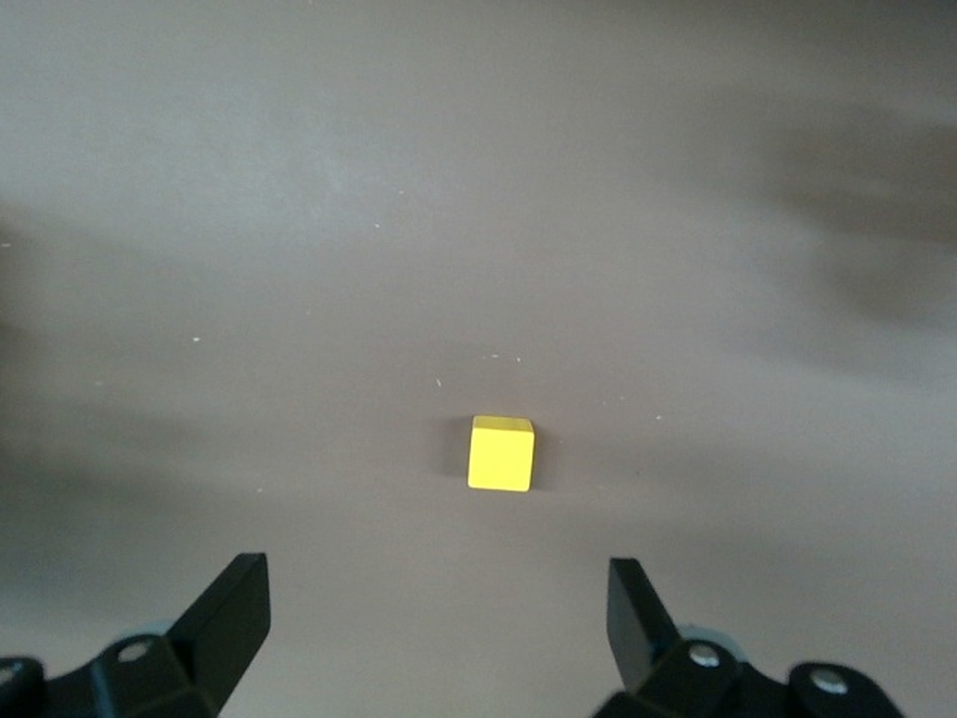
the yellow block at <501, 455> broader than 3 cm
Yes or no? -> Yes.
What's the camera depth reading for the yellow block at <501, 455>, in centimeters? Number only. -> 46.2
